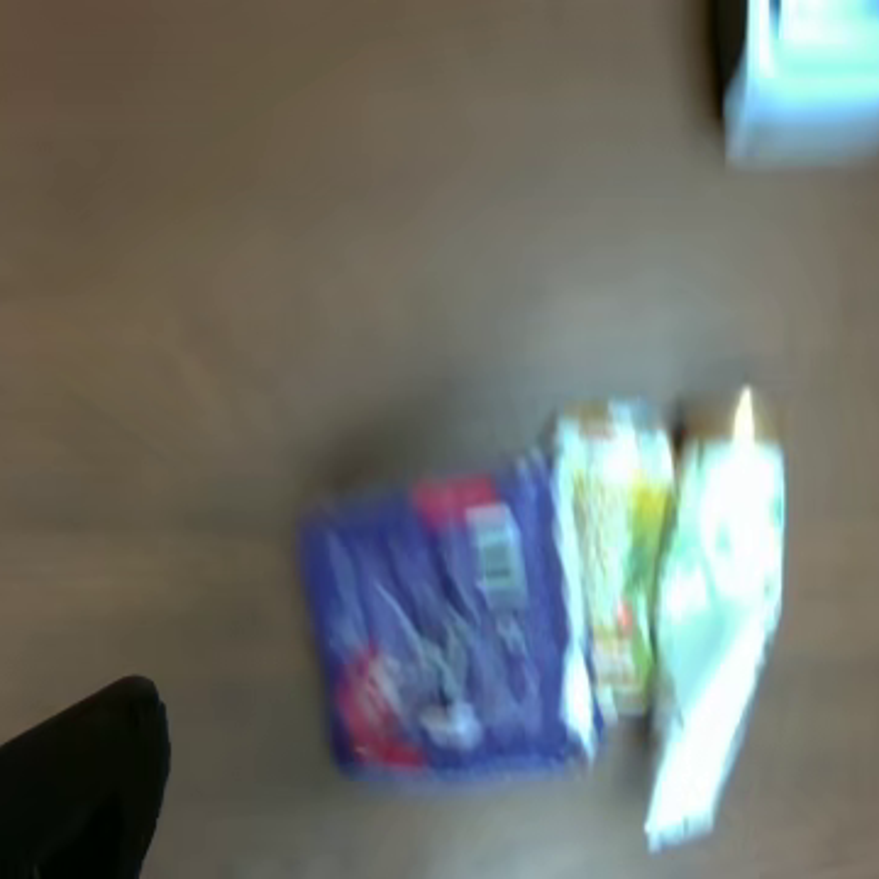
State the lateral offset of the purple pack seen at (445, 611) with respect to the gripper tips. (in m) left by 0.033 meters
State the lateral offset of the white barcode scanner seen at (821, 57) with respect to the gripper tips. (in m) right by 0.137 meters
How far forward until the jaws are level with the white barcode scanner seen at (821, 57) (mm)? 340 millimeters
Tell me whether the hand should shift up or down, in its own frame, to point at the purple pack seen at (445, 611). down
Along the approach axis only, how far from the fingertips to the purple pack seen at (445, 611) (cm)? 18.8 centimeters
